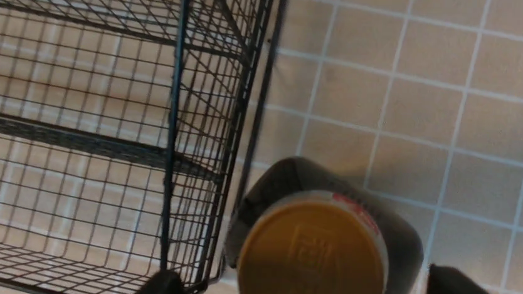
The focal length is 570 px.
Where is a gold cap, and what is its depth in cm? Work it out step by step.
Pixel: (311, 276)
Opposite edges: (239, 262), (383, 288)
Size in pixels = √((383 − 239)² + (288 − 262)²) = 146 px
Physical size ≈ 3.2 cm
Distance = focal length × physical size ÷ size in pixels = 570 × 3.2 ÷ 146 = 12.5 cm
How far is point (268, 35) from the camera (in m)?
0.383
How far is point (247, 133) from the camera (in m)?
0.378
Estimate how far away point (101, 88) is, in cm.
39.2
